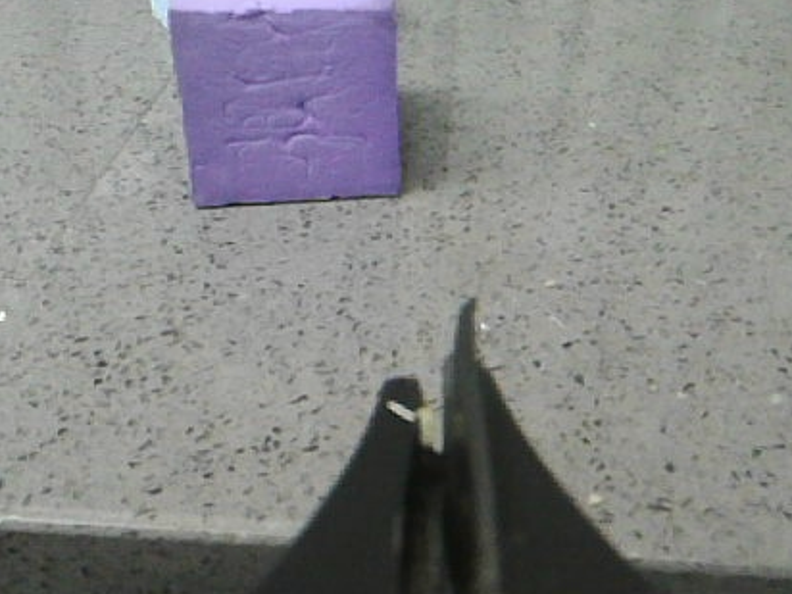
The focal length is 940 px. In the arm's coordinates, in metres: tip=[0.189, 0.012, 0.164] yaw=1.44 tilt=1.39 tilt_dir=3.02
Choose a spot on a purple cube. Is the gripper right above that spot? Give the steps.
Purple cube: pixel (289, 66)
Going straight down, the gripper lands: below the picture
Gap right in the picture ≈ -0.039 m
Gap up in the picture ≈ 0.147 m
Picture right, in the arm's axes = (cos(yaw), sin(yaw)) = (cos(1.44), sin(1.44)) = (0.130, 0.991)
Picture up, in the arm's axes = (-sin(yaw), cos(yaw)) = (-0.991, 0.130)
Move = gap right × picture right + gap up × picture up = -0.039 × (0.130, 0.991) + 0.147 × (-0.991, 0.130) = (-0.151, -0.020) m
Goal = tip + move = (0.189, 0.012) + (-0.151, -0.020) = (0.038, -0.008) m
Length of the move = √((-0.151)² + (-0.020)²) = 0.152 m
Lined up (within 0.02 m)? 0.152 ≥ 0.02, so no
